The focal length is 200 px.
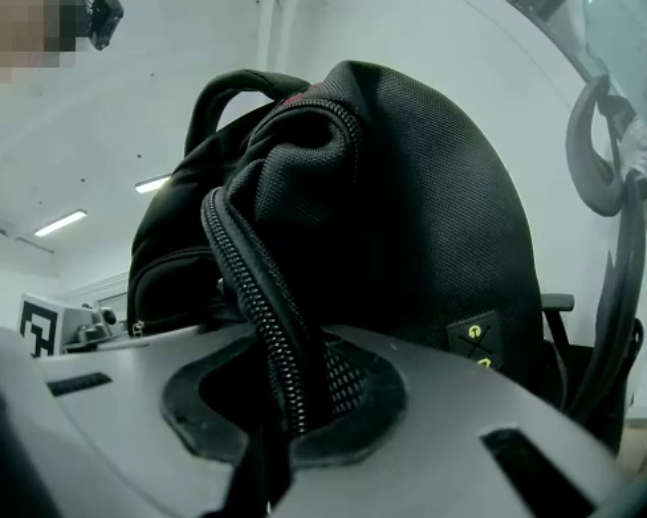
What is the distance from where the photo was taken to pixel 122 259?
2.650 metres

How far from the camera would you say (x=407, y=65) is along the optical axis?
27.80 inches

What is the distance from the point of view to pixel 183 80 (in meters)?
1.242

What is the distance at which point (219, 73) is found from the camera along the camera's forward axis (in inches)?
54.44

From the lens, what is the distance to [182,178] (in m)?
0.132

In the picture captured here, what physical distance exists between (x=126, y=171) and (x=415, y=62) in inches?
142.49

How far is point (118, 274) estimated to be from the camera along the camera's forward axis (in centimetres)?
269.9

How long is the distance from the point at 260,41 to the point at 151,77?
1243 millimetres

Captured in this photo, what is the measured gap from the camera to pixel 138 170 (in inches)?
80.41

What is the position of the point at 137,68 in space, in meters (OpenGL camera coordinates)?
(-1.685, 1.714, -0.834)

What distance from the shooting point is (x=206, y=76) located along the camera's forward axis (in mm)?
1335

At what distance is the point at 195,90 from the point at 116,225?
2900 mm

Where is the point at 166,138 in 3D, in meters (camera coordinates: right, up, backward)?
(-2.057, 1.546, -1.843)

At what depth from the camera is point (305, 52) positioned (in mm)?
1241

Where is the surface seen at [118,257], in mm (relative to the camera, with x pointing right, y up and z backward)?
(-3745, -137, -2611)

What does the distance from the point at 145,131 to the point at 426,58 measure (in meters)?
2.928
